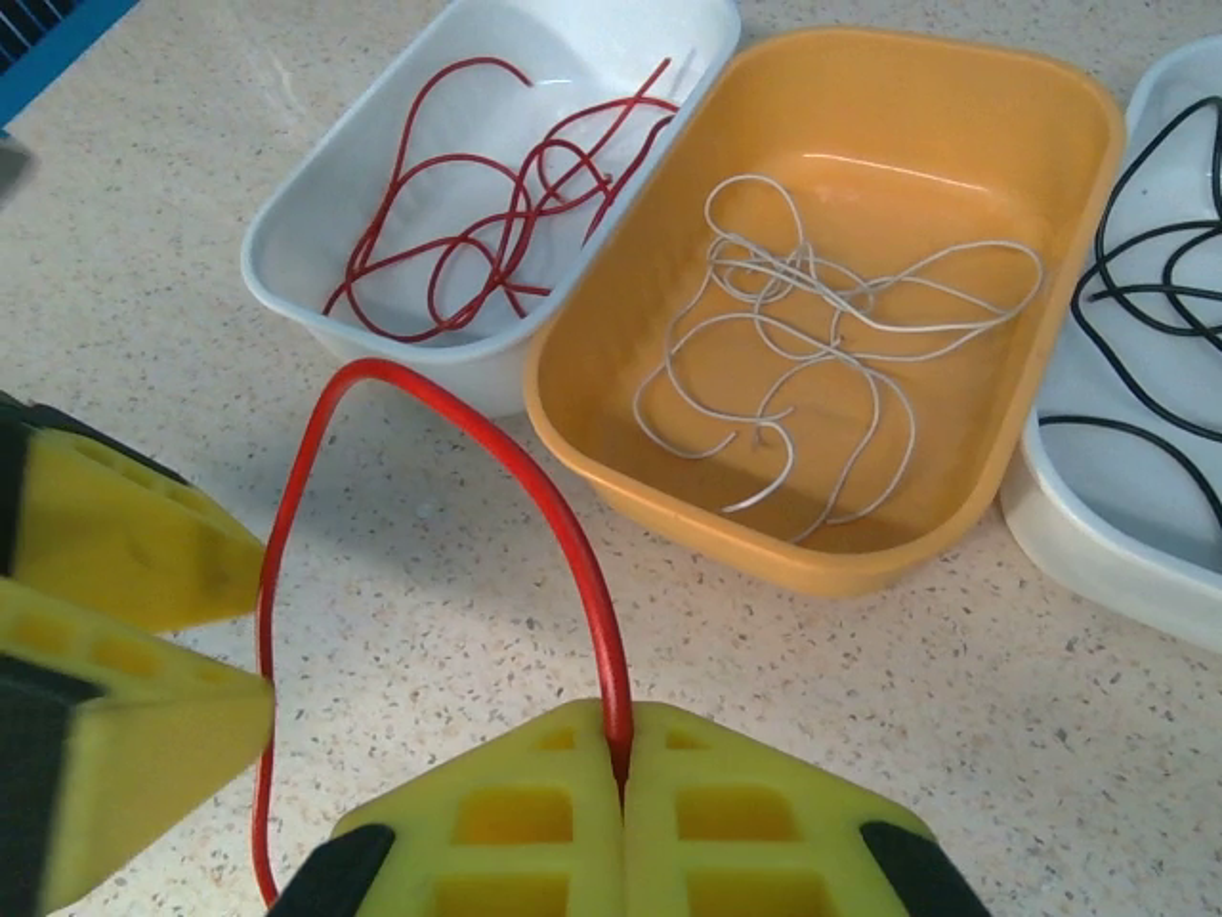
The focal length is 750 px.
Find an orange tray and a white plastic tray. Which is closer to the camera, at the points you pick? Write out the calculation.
Orange tray: at (913, 144), depth ~ 34.8 cm
White plastic tray: at (1114, 554), depth ~ 21.1 cm
Comparison: 21.1 < 34.8
Closer to the camera: white plastic tray
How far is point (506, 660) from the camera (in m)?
0.288
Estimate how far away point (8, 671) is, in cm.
10.0
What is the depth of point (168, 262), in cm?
42.7
